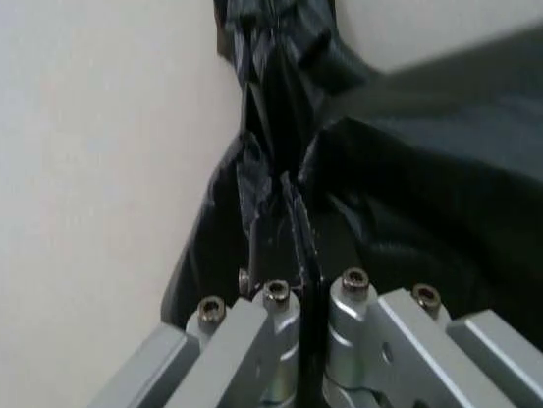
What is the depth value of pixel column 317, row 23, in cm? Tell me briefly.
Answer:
Pixel column 317, row 23 sits about 13.2 centimeters away.
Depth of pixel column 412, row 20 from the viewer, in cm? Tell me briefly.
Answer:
I'd estimate 15.2 centimeters.
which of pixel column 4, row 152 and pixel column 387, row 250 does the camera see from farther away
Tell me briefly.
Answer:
It would be pixel column 4, row 152.
